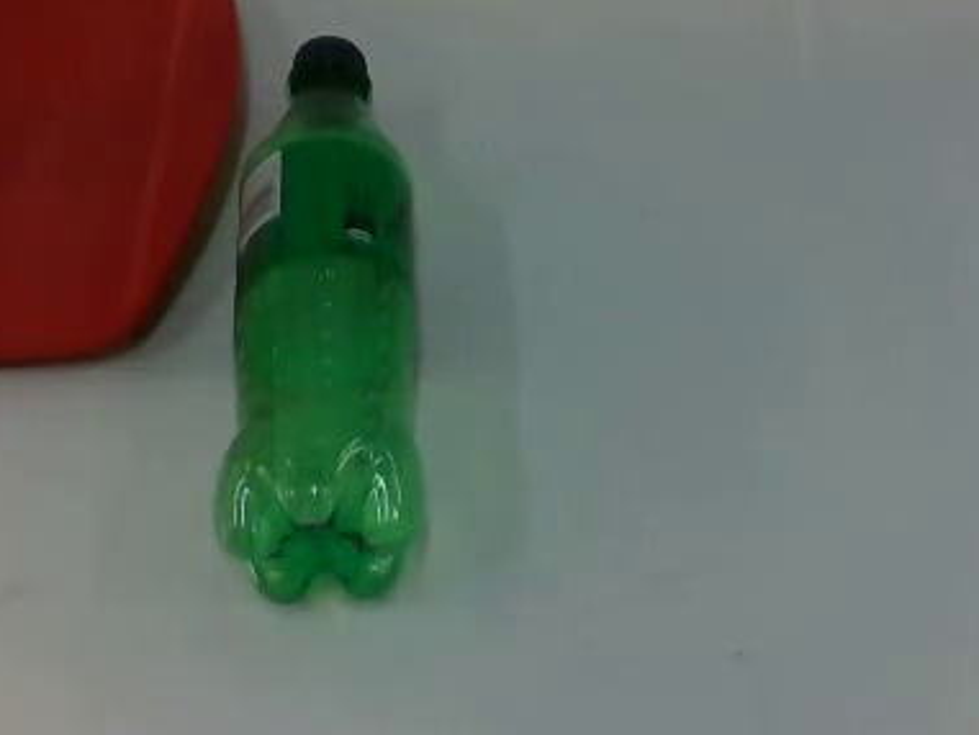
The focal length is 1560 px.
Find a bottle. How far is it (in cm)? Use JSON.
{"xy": [319, 499], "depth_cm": 44.8}
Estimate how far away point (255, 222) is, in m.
0.52
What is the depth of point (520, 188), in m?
0.60
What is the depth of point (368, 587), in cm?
46.9
